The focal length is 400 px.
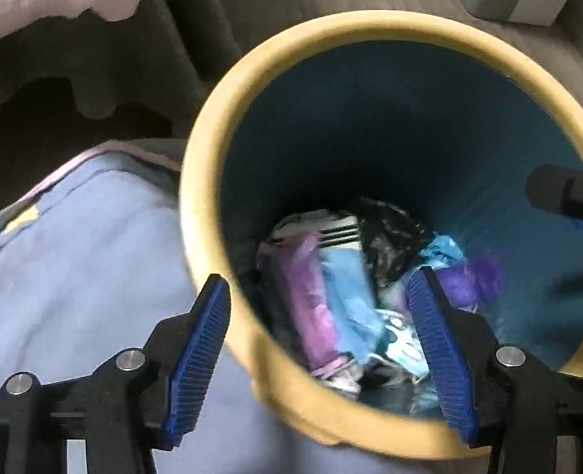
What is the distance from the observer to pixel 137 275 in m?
0.186

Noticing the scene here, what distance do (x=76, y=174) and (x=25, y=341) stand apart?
9.8 centimetres

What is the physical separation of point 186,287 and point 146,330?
29 millimetres

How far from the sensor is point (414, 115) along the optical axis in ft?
0.946

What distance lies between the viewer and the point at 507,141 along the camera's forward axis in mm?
266

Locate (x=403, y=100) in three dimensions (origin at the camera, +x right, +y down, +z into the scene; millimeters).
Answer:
(83, -100, 276)

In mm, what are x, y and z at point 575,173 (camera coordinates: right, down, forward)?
(109, -21, 125)

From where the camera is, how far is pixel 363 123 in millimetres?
292

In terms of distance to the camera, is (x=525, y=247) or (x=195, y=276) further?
(x=525, y=247)

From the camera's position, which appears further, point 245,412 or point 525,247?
point 525,247

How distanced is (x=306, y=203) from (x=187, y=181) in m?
0.185

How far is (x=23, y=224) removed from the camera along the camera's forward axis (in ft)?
0.620

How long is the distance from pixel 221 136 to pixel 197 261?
0.209ft

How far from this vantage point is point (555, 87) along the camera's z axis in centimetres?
21.5

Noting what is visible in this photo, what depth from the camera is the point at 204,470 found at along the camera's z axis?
158 mm

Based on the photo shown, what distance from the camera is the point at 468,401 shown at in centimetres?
6.9

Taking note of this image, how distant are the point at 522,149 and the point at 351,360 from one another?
0.668 feet

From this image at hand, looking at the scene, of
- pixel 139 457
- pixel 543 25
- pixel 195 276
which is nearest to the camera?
pixel 139 457

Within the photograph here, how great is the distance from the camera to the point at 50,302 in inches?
6.97

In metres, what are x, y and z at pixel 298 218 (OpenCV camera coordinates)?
(0.006, -0.016, 0.345)

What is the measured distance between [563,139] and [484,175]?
3.50 inches

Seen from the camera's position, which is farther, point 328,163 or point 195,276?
point 328,163

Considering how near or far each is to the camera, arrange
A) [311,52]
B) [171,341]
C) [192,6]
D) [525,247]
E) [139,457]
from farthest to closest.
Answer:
[192,6] > [525,247] > [311,52] > [171,341] > [139,457]
